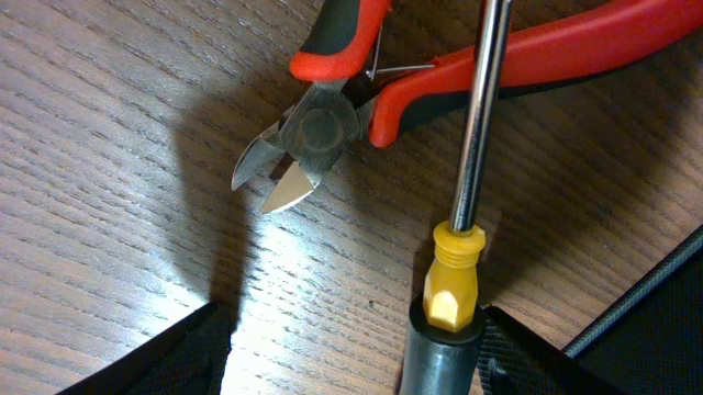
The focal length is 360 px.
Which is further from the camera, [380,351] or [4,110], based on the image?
[380,351]

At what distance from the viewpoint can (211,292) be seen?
0.304ft

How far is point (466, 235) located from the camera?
77mm

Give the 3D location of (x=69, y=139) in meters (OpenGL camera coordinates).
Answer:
(-0.059, 0.012, -0.073)

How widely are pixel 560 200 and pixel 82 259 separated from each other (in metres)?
0.119

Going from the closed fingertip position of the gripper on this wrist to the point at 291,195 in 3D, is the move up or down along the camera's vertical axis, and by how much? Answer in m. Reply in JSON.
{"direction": "up", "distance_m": 0.034}

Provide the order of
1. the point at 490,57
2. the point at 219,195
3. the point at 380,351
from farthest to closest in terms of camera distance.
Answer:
the point at 380,351 > the point at 219,195 > the point at 490,57

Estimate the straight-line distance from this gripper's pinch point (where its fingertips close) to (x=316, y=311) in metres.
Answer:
0.010

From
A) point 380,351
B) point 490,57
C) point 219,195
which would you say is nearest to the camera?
point 490,57

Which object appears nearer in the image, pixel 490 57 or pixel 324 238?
pixel 490 57

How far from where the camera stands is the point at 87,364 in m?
0.100

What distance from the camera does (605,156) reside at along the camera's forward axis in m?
0.085

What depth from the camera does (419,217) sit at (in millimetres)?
88

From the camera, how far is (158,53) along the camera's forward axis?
68 mm

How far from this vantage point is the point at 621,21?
5.8 cm

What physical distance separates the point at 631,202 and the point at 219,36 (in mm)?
106

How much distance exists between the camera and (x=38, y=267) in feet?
0.279

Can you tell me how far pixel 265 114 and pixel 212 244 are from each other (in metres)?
0.035

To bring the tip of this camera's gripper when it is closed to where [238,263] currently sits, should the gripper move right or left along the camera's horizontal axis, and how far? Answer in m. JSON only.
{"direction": "left", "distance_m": 0.028}

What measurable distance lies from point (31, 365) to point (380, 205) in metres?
0.106

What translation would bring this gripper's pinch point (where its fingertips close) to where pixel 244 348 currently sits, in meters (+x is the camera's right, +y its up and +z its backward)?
(-0.031, -0.009, -0.007)

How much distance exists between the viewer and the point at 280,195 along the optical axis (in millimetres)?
75

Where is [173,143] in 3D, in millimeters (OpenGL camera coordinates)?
(-39, 12, -75)

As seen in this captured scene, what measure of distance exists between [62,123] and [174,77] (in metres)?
0.025

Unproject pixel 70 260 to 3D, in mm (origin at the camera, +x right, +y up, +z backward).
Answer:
(-68, -15, -85)

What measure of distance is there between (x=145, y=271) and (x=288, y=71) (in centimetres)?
6.1

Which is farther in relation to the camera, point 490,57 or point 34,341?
point 34,341
